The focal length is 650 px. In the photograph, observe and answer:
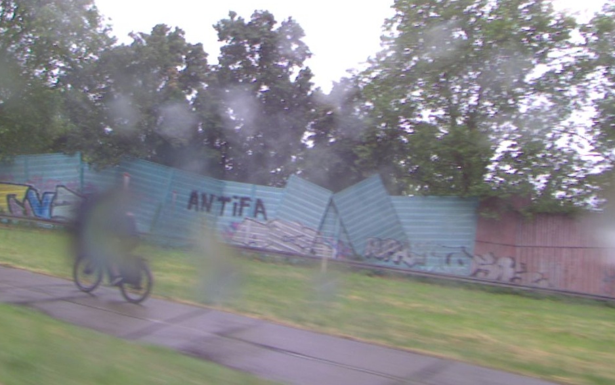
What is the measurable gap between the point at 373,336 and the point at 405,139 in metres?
30.9

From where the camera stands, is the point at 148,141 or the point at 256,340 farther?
the point at 148,141

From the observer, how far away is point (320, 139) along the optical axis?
39.4m

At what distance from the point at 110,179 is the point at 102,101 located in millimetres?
4620

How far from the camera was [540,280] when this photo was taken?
35649mm

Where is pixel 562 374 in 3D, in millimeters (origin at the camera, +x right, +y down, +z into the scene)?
(3510, 2420, 8949)

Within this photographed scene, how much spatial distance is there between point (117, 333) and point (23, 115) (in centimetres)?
3208

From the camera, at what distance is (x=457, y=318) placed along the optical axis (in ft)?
52.6

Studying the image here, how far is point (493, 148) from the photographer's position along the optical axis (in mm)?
38409

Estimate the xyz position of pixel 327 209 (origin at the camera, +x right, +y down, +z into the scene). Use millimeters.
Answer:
(1108, 925, 36590)

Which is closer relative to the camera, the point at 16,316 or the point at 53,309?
the point at 16,316

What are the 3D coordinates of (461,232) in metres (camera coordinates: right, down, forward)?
(8.53, 2.18, 36.28)

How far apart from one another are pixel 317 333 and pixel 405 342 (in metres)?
1.39

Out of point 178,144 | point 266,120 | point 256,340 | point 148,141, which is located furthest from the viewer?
point 266,120

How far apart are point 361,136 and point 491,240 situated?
9.09 metres

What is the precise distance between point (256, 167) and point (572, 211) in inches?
745

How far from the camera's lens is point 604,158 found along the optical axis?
38529 millimetres

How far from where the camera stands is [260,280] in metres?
20.4

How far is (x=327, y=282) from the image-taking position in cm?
2350

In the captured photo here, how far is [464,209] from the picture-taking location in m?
36.3

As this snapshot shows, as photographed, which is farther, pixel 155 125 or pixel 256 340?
pixel 155 125

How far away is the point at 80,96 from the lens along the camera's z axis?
4519 centimetres

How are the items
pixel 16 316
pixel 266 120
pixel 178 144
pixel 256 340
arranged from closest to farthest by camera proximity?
pixel 16 316, pixel 256 340, pixel 178 144, pixel 266 120
